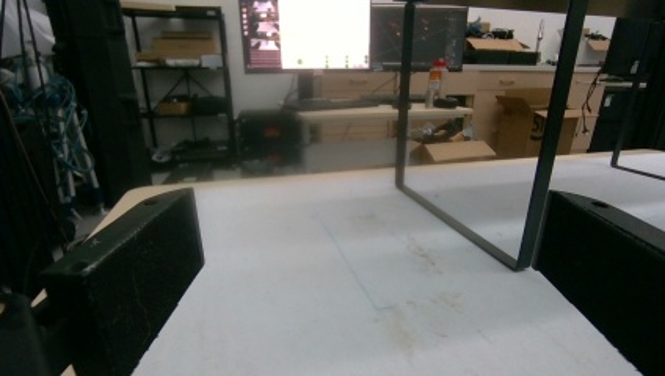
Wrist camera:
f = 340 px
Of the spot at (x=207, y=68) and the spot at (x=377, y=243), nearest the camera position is the spot at (x=377, y=243).
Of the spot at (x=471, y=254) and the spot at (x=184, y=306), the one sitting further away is the spot at (x=471, y=254).
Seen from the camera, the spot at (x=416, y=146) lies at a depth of two hundred forty centimetres.
